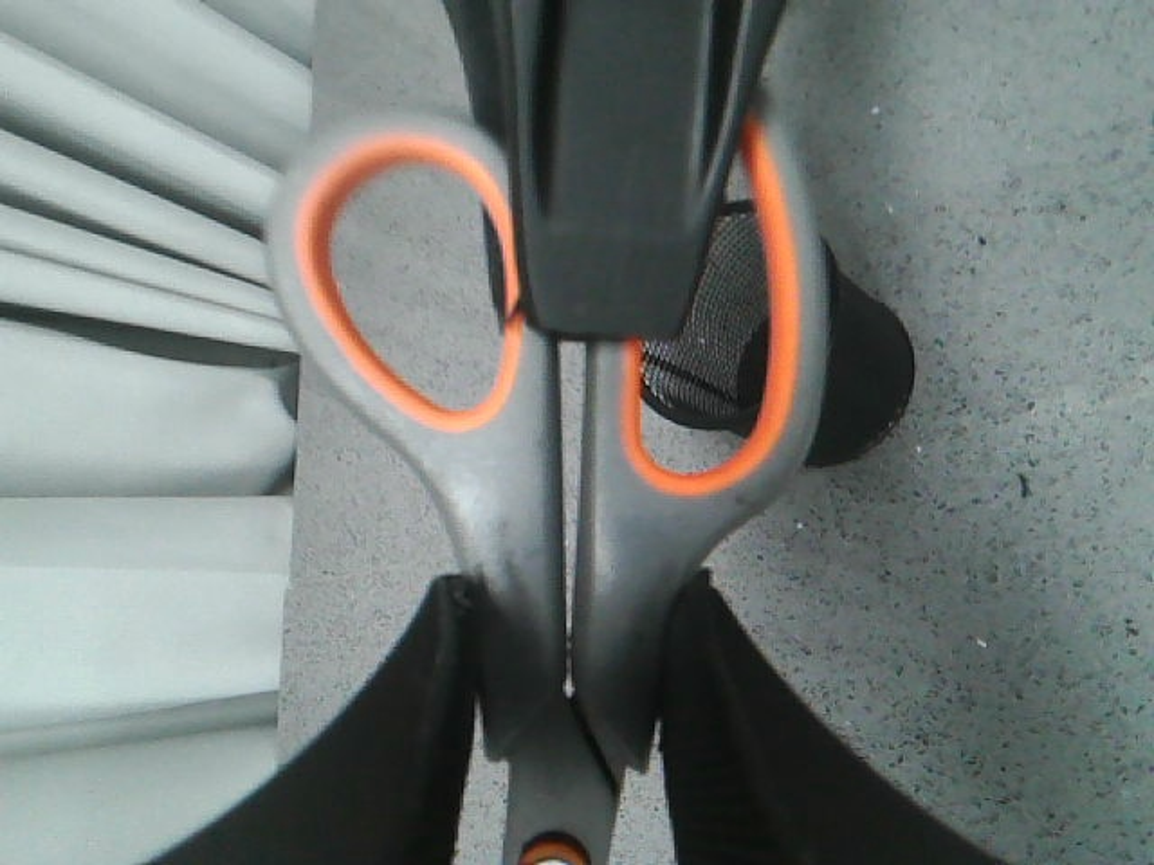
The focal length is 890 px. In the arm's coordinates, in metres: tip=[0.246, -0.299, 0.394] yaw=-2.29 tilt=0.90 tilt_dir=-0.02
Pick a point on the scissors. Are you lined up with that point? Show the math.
Scissors: pixel (541, 485)
Where the gripper would land if lowered straight down: (575, 649)
Error right in the picture ≈ 0.006 m, after correcting for the viewing angle (in raw pixels, the point is left of the landing spot)
Error up in the picture ≈ 0.019 m
Picture right, in the arm's axes = (cos(yaw), sin(yaw)) = (cos(-2.29), sin(-2.29)) = (-0.659, -0.752)
Picture up, in the arm's axes = (-sin(yaw), cos(yaw)) = (0.752, -0.659)
Move = error right × picture right + error up × picture up = 0.006 × (-0.659, -0.752) + 0.019 × (0.752, -0.659) = (0.010, -0.017) m
New position = tip + move = (0.246, -0.299) + (0.010, -0.017) = (0.256, -0.316) m
Length of the move = √(0.010² + (-0.017)²) = 0.01972 m
Lined up (within 0.02 m)? 0.01972 < 0.02, so yes
